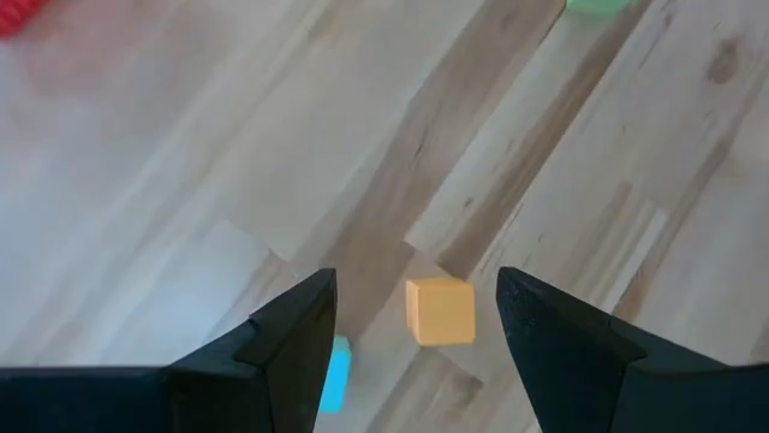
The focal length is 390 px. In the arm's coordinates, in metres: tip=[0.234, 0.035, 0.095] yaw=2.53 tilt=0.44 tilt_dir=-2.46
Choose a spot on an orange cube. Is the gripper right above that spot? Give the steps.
Orange cube: pixel (439, 312)
Going straight down, the gripper lands at: (380, 267)
Error right in the picture ≈ 0.025 m
Error up in the picture ≈ -0.020 m
Picture right, in the arm's axes = (cos(yaw), sin(yaw)) = (cos(2.53), sin(2.53)) = (-0.819, 0.574)
Picture up, in the arm's axes = (-sin(yaw), cos(yaw)) = (-0.574, -0.819)
Move = error right × picture right + error up × picture up = 0.025 × (-0.819, 0.574) + (-0.020) × (-0.574, -0.819) = (-0.009, 0.031) m
New position = tip + move = (0.234, 0.035) + (-0.009, 0.031) = (0.225, 0.066) m
Distance to move = √((-0.009)² + 0.031²) = 0.032 m
Lined up (within 0.02 m)? 0.032 ≥ 0.02, so no
